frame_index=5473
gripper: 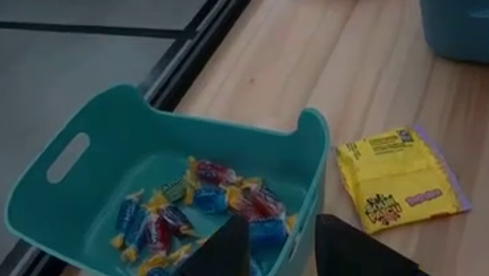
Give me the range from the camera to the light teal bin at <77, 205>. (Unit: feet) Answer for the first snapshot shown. From where the picture was taken, the light teal bin at <77, 205> is about 1.1 feet away.
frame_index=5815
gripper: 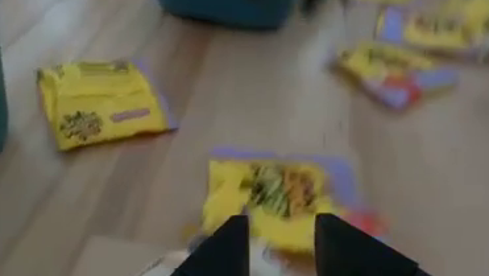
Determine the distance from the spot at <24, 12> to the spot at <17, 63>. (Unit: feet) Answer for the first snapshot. The spot at <17, 63> lies at a distance from the spot at <24, 12> of about 2.1 feet.
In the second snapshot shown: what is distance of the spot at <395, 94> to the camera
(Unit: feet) The camera is separated from the spot at <395, 94> by 1.0 feet.
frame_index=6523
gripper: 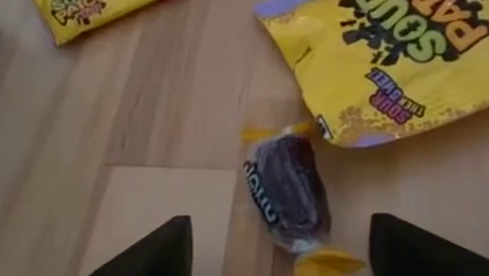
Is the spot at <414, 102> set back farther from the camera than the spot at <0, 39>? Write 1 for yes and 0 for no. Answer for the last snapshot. 0
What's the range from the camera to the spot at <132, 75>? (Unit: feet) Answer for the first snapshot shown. The distance from the camera to the spot at <132, 75> is 6.6 feet.
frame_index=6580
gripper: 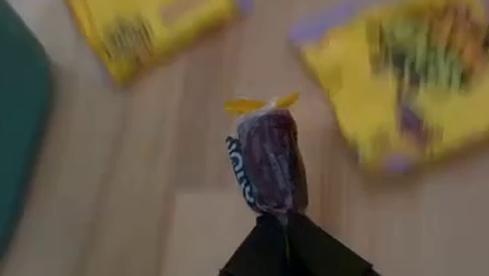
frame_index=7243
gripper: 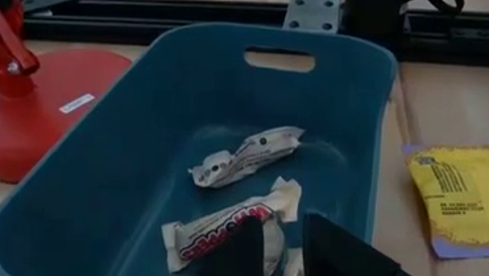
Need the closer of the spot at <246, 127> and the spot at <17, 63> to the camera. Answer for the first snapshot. The nearer to the camera, of the spot at <246, 127> and the spot at <17, 63>, is the spot at <246, 127>.
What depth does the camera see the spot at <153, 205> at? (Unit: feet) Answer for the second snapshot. The camera sees the spot at <153, 205> at a depth of 0.7 feet.
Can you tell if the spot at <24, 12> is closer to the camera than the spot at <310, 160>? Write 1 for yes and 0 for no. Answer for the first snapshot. 0
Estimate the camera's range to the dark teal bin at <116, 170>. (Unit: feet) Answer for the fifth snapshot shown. In camera coordinates, the dark teal bin at <116, 170> has a depth of 0.8 feet.
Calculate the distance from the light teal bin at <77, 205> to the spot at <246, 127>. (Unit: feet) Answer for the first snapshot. A string stretched from the light teal bin at <77, 205> to the spot at <246, 127> would measure 0.5 feet.
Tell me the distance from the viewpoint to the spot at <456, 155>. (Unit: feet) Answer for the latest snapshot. The spot at <456, 155> has a depth from the camera of 0.9 feet.
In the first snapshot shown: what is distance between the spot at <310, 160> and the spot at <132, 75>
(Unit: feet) A straight line from the spot at <310, 160> to the spot at <132, 75> would be 6.1 feet long.
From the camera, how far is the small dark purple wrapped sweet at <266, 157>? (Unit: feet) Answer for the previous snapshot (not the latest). The distance from the camera to the small dark purple wrapped sweet at <266, 157> is 0.3 feet.
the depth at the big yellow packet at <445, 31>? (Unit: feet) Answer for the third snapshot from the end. In camera coordinates, the big yellow packet at <445, 31> has a depth of 0.4 feet.
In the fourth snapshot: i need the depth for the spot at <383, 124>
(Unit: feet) Along the camera's viewing axis, the spot at <383, 124> is 0.4 feet out.
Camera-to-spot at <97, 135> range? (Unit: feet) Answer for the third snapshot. From where the picture was taken, the spot at <97, 135> is about 0.5 feet away.
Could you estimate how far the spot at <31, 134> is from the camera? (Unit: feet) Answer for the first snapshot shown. The spot at <31, 134> sits 6.3 feet from the camera.
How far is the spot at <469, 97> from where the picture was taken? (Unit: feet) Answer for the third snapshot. The z-distance from the camera to the spot at <469, 97> is 0.4 feet.
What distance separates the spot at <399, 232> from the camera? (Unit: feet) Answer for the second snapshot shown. The spot at <399, 232> has a depth from the camera of 0.7 feet.
